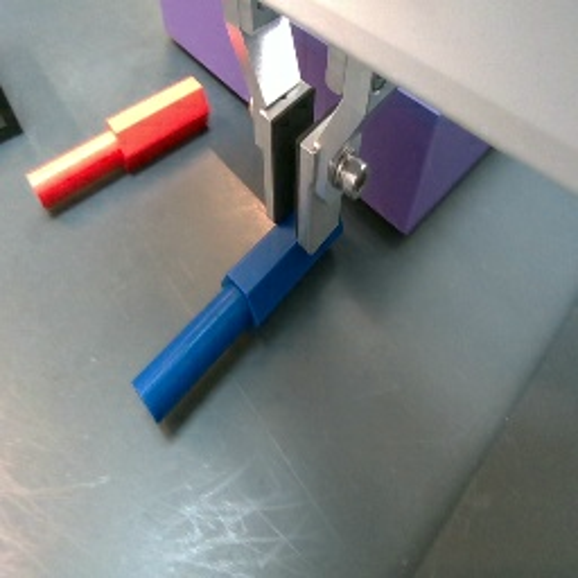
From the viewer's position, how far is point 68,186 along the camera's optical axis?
182 mm

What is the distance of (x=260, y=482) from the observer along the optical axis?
4.82 inches

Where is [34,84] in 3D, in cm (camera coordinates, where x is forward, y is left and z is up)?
(25.0, 17.7, 11.0)

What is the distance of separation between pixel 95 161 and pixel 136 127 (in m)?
0.025

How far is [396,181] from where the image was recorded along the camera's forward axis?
0.160 metres

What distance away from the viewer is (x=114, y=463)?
12.5 cm

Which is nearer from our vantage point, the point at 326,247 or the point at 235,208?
the point at 326,247

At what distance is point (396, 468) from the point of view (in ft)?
0.407

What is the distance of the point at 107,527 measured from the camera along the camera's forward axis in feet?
0.380

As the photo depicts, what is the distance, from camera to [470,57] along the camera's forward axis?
0.198ft

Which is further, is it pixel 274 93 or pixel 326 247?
pixel 326 247

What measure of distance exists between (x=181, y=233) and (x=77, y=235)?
5.4cm

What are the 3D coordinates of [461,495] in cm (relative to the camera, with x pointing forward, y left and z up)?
(12.0, -6.2, -5.3)

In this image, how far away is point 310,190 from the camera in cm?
13.1

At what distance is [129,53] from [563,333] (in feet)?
1.002

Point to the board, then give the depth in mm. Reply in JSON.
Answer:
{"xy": [407, 163], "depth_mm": 151}

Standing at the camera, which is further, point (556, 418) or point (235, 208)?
point (235, 208)

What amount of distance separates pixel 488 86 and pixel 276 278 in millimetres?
103

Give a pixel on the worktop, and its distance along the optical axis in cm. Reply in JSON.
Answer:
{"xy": [430, 430], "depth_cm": 13.1}
